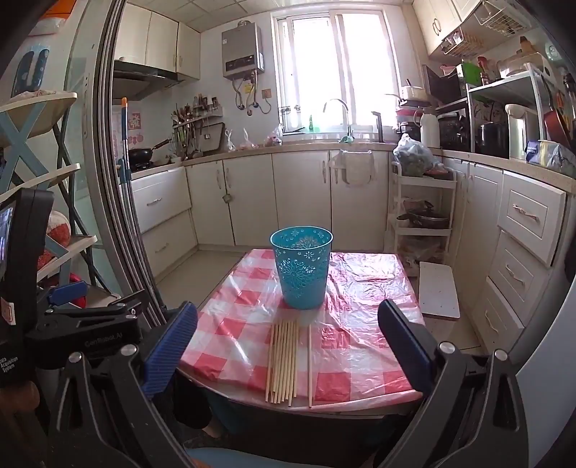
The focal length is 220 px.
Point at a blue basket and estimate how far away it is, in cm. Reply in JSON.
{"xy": [302, 288], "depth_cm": 45.8}
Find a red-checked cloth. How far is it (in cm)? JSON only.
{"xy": [356, 372], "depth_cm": 30.8}
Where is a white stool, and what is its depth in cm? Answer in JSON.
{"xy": [436, 296], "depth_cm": 67.1}
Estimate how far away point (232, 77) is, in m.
1.56
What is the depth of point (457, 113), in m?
0.94
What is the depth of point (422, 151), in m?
0.90
